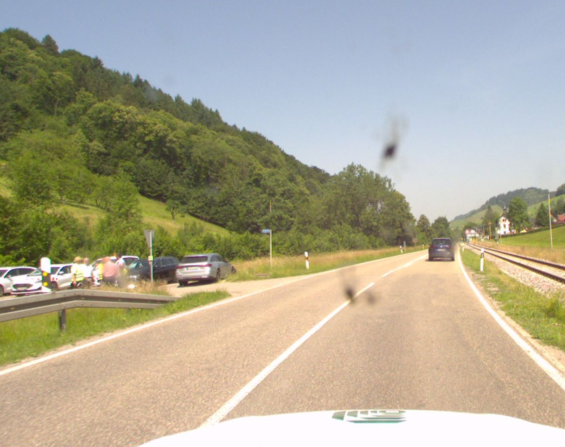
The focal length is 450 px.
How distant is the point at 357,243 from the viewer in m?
74.0

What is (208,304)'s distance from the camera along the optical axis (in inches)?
474

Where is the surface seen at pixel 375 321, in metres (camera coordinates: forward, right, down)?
(8.67, 1.88, 1.91)

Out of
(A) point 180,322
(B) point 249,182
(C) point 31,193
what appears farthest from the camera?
(B) point 249,182

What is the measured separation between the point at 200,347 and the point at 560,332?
5.75 metres

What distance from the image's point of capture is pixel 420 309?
995 cm

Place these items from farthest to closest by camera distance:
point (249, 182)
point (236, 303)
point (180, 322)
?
point (249, 182)
point (236, 303)
point (180, 322)

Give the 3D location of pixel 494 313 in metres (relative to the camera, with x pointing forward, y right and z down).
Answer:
(8.78, 4.44, 1.86)

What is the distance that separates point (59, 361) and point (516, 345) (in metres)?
6.34

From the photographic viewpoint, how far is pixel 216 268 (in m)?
22.7

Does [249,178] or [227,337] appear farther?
[249,178]

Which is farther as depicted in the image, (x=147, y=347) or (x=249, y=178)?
(x=249, y=178)

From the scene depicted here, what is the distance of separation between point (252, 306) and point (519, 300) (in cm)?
654

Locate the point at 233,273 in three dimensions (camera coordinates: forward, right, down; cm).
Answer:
(2388, -229, 255)

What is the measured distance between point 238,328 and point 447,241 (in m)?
23.9

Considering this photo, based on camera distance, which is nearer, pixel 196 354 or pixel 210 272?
pixel 196 354

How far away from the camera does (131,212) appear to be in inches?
2365

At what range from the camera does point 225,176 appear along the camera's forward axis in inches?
3026

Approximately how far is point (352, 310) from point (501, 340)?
165 inches

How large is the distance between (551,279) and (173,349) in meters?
15.2

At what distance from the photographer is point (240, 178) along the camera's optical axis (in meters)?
77.0

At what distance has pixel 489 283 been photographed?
575 inches

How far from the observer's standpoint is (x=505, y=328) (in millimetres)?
7275
